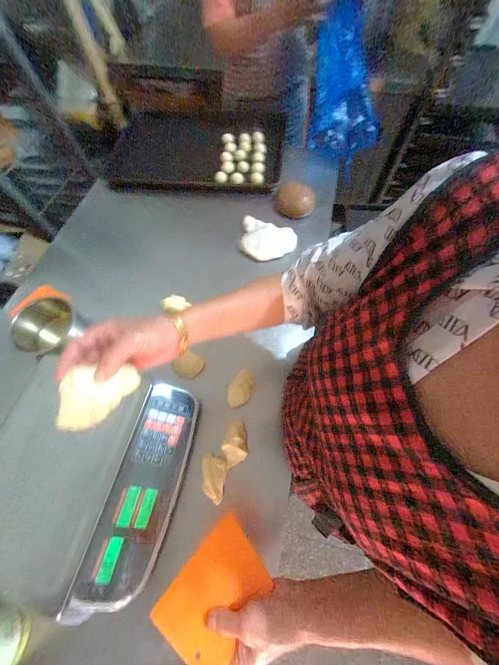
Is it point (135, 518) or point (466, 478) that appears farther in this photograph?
point (135, 518)

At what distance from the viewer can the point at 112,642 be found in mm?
538

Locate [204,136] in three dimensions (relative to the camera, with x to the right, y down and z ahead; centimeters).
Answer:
(-14.9, -64.5, 81.5)

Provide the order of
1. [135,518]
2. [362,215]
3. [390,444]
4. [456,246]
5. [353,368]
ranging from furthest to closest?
[362,215], [135,518], [353,368], [390,444], [456,246]

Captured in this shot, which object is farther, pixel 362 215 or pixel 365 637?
pixel 362 215

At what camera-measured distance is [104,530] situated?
38.9 centimetres

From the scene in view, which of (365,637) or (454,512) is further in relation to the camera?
(365,637)

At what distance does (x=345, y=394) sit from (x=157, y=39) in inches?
31.32

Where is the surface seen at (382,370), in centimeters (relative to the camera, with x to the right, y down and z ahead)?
(11.2, 3.2, 20.8)

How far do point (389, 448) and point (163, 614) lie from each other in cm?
33.7

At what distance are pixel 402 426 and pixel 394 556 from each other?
0.10 metres

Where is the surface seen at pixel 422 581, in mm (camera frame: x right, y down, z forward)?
(122, 177, 176)

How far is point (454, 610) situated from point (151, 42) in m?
0.98

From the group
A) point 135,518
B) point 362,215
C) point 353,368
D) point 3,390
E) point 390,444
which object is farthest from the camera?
point 3,390

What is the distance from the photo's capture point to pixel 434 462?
17.1 centimetres

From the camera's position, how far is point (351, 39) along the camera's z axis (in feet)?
0.94

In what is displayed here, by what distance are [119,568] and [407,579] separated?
1.371ft

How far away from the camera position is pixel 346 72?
0.35 m

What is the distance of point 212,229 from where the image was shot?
3.290ft

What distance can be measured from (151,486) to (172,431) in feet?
0.30

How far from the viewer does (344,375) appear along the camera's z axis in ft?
0.79

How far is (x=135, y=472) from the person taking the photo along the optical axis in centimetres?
42.4

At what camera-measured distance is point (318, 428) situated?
27.4 cm
